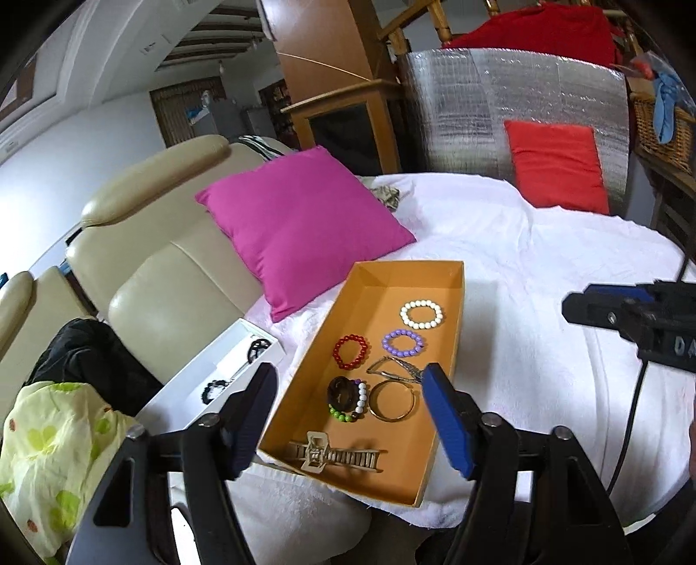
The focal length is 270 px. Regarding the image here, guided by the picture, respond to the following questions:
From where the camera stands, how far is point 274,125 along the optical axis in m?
4.236

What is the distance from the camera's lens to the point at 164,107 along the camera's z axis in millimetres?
2667

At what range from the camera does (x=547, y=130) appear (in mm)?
654

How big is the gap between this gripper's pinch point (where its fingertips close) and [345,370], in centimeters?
27.4

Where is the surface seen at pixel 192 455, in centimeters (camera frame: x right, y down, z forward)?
(-4.4, 4.5, 5.8)

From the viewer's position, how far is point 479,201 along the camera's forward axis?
2.093ft

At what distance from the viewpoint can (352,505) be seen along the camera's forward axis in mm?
310

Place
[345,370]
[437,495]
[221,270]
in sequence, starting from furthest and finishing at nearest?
[221,270]
[345,370]
[437,495]

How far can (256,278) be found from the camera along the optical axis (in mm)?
576

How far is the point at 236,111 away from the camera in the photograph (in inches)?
132.99

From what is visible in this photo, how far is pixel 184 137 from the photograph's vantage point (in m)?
3.184

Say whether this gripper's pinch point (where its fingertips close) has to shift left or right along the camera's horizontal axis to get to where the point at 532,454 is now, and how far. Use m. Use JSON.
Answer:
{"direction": "right", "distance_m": 0.061}

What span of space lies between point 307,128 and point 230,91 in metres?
4.515

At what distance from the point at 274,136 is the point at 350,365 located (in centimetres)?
515.8

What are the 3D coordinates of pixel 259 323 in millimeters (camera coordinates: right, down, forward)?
(-179, 53, 529)

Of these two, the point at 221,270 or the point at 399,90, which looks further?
the point at 399,90

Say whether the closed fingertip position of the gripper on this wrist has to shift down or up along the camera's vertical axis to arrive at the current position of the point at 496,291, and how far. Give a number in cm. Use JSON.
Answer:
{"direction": "up", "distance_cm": 4.6}

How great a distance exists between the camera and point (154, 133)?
2696 mm

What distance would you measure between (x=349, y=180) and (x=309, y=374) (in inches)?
18.81

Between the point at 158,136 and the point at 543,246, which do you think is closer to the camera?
the point at 543,246

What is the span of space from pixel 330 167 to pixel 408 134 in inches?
24.16

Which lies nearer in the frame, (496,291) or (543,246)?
(496,291)

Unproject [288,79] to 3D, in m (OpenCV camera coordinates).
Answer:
(-0.245, -0.923, 0.826)

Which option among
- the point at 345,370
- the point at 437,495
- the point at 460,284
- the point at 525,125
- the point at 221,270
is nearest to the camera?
the point at 437,495

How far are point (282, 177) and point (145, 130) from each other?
418.2 cm

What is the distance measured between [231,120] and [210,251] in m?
4.258

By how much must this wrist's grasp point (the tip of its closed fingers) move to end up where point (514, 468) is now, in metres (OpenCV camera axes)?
(0.046, 0.012, -0.079)
